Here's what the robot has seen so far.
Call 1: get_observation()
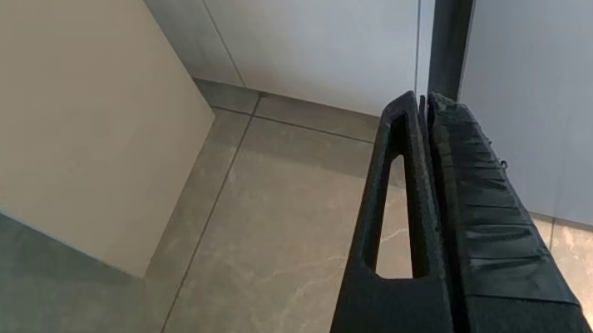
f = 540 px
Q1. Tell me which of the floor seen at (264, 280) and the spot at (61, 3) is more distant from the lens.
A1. The floor seen at (264, 280)

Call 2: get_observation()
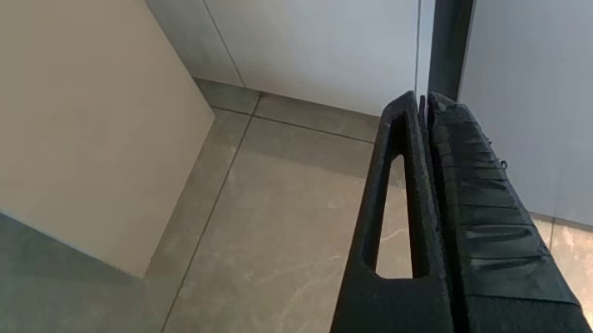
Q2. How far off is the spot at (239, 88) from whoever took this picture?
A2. 39.9 inches

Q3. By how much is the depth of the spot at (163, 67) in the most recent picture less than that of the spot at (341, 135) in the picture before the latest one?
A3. 6.2 inches

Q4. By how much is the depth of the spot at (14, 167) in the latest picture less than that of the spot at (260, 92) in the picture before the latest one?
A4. 16.1 inches

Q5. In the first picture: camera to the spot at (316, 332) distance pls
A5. 34.0 inches

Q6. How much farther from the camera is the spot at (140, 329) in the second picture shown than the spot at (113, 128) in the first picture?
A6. 8.9 inches

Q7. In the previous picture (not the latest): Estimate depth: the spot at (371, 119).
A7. 37.3 inches

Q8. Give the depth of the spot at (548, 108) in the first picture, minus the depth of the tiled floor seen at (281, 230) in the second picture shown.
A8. -14.3 inches

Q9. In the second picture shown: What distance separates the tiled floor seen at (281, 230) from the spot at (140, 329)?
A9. 10.6 inches

